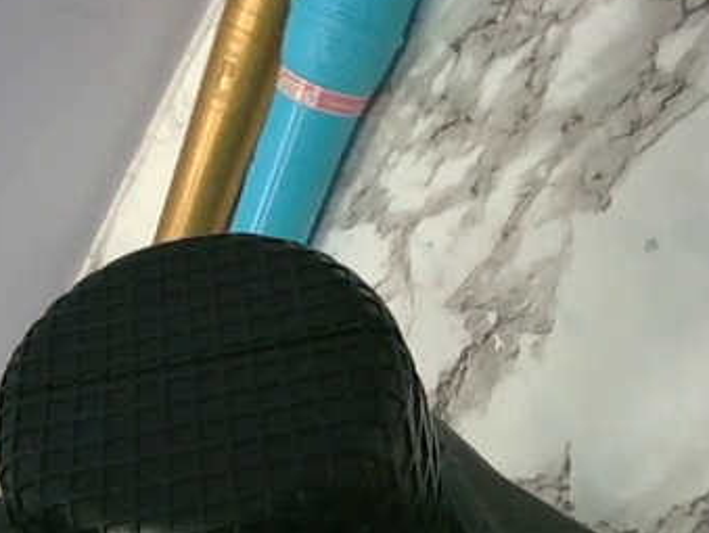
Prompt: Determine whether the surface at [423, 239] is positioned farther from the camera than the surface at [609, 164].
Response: yes

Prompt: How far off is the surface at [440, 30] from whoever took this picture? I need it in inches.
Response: 12.7

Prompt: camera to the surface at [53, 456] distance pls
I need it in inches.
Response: 3.1

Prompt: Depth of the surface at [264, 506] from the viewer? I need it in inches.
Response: 2.9

